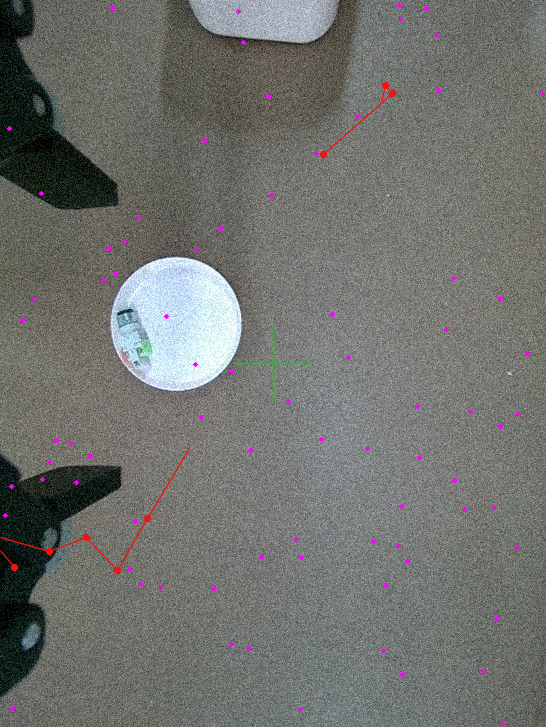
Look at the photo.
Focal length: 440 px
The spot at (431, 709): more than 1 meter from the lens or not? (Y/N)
N
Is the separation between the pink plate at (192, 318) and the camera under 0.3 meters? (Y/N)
N
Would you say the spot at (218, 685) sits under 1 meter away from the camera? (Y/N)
Y
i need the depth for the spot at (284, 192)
about 0.610 meters
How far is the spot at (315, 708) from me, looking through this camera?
about 0.631 meters
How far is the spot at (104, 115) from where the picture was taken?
about 0.624 meters
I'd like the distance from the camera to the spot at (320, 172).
about 0.606 meters
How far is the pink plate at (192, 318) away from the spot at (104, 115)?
about 0.319 meters
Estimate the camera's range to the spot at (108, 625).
about 0.650 meters
